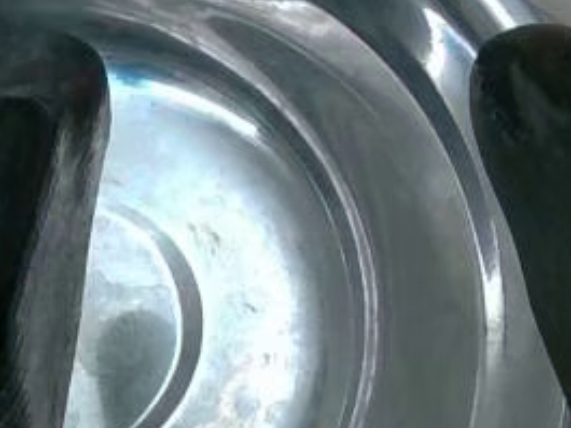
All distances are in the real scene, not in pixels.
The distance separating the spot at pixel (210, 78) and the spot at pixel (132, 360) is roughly 5.2 cm.
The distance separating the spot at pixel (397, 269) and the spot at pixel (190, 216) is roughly 3.7 cm.
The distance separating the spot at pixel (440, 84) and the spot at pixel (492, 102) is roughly 3.9 cm.
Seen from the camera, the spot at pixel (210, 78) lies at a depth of 16.0 cm.
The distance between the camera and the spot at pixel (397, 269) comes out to 14.5 cm.
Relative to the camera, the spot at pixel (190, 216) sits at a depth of 15.7 cm.
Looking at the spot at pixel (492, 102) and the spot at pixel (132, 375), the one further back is the spot at pixel (132, 375).
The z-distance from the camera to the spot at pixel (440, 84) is 13.5 cm.
